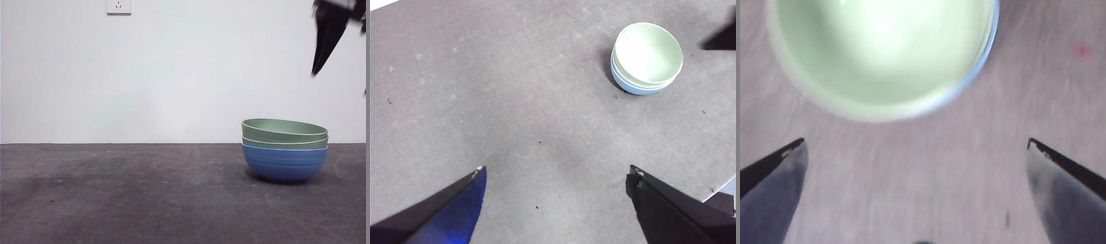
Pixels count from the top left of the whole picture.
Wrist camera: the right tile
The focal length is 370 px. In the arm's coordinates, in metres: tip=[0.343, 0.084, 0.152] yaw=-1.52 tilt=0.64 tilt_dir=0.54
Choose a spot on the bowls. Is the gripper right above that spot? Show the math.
Bowls: pixel (882, 1)
Where the gripper would land: (982, 147)
Error right in the picture ≈ -0.076 m
Error up in the picture ≈ 0.115 m
Picture right, in the arm's axes = (cos(yaw), sin(yaw)) = (cos(-1.52), sin(-1.52)) = (0.051, -0.999)
Picture up, in the arm's axes = (-sin(yaw), cos(yaw)) = (0.999, 0.051)
Move = error right * picture right + error up * picture up = -0.076 * (0.051, -0.999) + 0.115 * (0.999, 0.051) = (0.111, 0.082) m
Target = tip + move = (0.343, 0.084) + (0.111, 0.082) = (0.454, 0.166) m
Length of the move = sqrt(0.111^2 + 0.082^2) = 0.138 m
Lined up (within 0.02 m)? 0.138 >= 0.02, so no
